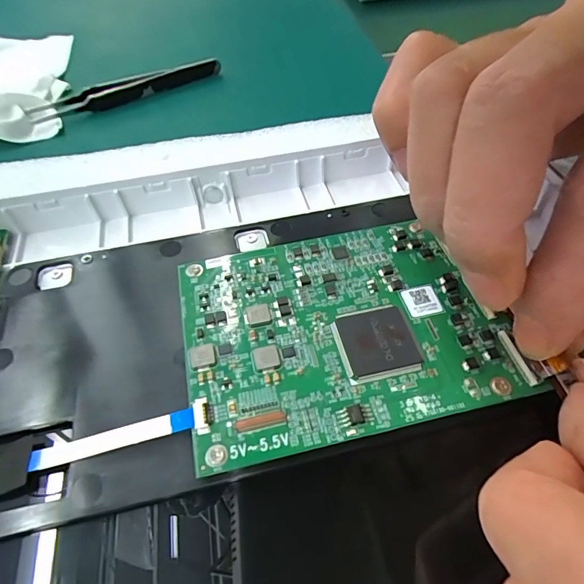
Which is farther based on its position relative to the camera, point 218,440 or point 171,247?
point 171,247

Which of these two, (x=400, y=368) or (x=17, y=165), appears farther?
(x=17, y=165)

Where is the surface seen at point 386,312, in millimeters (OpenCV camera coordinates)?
(28, 6, 127)

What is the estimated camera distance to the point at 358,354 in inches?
4.65

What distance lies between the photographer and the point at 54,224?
0.550 feet

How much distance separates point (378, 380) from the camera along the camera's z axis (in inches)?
4.49

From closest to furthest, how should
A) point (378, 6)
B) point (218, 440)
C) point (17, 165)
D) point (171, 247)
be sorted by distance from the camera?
1. point (218, 440)
2. point (171, 247)
3. point (17, 165)
4. point (378, 6)

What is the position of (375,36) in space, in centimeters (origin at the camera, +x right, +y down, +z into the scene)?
(9.2, -28.0, 46.3)

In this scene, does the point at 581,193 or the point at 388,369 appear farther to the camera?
the point at 388,369

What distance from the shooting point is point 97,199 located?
16.4 centimetres

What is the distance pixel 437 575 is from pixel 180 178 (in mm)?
155

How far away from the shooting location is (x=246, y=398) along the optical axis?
11.2cm

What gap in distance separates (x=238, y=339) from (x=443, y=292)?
0.213 feet

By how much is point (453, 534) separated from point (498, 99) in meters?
0.11

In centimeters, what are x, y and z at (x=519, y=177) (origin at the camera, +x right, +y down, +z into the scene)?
(4.6, -2.3, 8.6)

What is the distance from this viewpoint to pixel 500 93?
8.4 centimetres

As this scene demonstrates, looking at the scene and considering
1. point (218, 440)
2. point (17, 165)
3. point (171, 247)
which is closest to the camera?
point (218, 440)

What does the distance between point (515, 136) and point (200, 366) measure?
9.3 centimetres

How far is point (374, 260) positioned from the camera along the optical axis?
0.462 feet

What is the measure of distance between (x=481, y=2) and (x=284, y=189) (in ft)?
1.44

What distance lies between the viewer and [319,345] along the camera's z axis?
12.2 centimetres

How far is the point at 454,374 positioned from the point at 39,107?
0.866ft

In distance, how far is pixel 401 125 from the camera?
0.12 metres
